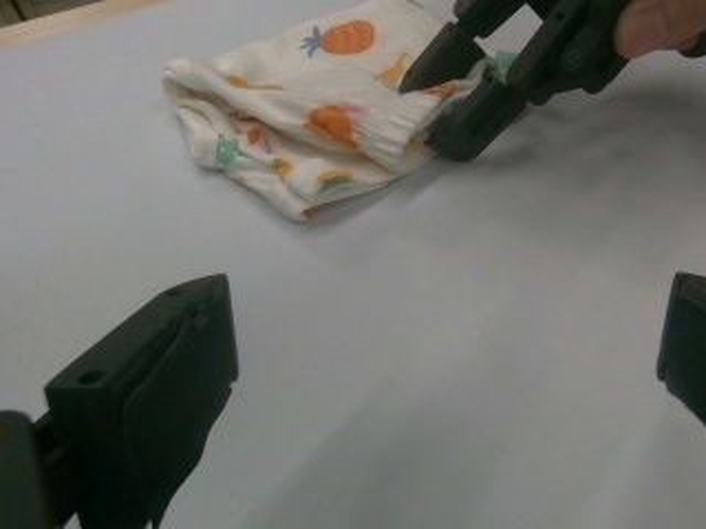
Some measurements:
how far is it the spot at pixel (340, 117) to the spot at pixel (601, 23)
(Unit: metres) 0.100 m
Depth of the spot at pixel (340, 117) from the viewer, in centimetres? 19.2 cm
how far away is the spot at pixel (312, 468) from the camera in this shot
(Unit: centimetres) 13.1 cm
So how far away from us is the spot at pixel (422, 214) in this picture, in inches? 7.6 in
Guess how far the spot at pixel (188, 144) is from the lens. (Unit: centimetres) 23.6 cm
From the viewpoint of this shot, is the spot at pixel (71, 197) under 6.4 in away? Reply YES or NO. NO
